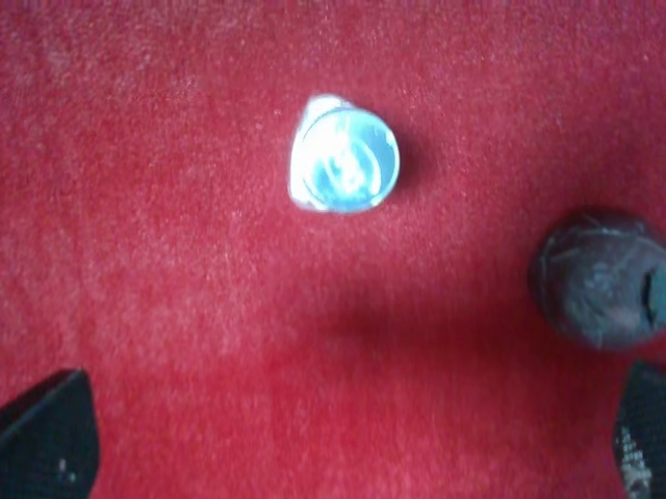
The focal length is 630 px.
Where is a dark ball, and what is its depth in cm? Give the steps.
Pixel: (599, 280)
Edge pixels: (597, 211), (597, 347)
Size in the image = 347 - 211 = 136 px
Real size ~ 5.5 cm
Distance = focal length * real size / size in the image = 630 * 5.5 / 136 = 25.5 cm
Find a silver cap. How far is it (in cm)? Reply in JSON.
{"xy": [346, 166], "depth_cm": 19.0}
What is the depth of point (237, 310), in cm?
28.3
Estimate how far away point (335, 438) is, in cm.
29.9
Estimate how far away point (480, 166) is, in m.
0.282
